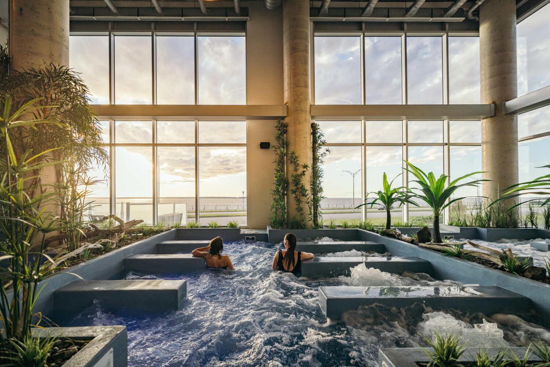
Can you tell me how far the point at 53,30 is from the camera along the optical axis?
12.7 feet

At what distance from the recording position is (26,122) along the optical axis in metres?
1.15

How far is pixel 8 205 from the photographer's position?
46.8 inches

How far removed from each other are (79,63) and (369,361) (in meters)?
10.1

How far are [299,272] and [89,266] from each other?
2691 mm

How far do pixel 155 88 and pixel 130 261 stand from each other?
19.0 feet

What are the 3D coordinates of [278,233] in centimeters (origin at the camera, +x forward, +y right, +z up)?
(591, 8, -121)

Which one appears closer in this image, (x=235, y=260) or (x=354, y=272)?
(x=354, y=272)

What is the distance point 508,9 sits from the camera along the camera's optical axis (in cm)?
664

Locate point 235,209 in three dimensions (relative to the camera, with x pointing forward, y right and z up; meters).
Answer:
(22.16, -3.58, -2.37)

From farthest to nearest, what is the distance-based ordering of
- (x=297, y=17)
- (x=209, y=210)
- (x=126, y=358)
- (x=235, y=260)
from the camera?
(x=209, y=210), (x=297, y=17), (x=235, y=260), (x=126, y=358)

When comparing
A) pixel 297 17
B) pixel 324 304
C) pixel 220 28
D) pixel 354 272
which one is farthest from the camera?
pixel 220 28

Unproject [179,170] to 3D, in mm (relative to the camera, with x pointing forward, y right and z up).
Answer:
(7672, -2988, 408)

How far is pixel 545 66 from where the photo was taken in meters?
6.67

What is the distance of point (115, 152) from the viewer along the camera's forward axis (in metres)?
7.46

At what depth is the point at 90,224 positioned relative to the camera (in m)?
4.14

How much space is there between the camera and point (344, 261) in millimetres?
3404

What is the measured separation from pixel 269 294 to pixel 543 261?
4.22m

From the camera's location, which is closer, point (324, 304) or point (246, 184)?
point (324, 304)

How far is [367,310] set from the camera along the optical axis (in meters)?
2.18

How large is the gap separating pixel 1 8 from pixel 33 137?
3.62 m

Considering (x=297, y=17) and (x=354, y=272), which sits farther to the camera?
(x=297, y=17)

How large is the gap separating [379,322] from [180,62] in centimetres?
834
